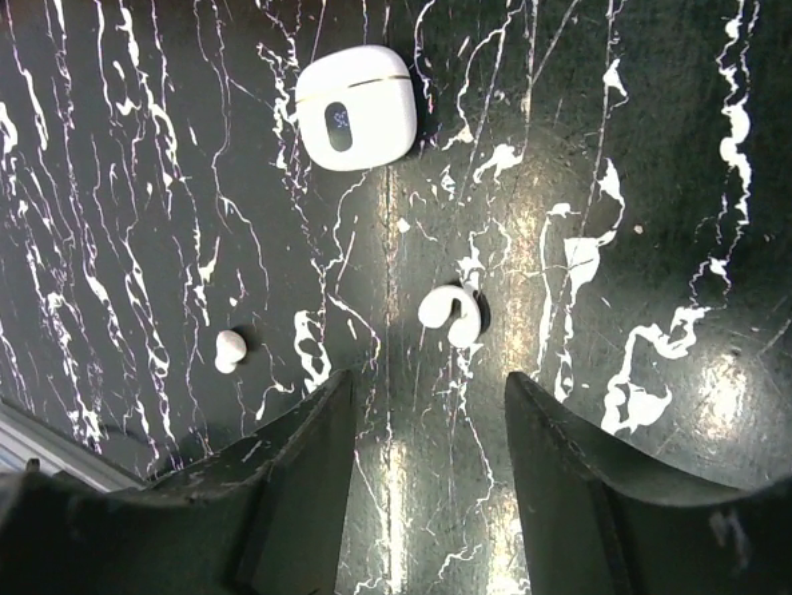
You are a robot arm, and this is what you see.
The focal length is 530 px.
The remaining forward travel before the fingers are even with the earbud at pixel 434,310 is 2.5 inches.
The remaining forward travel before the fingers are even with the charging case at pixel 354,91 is 4.3 inches.
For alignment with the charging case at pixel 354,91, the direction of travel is left.
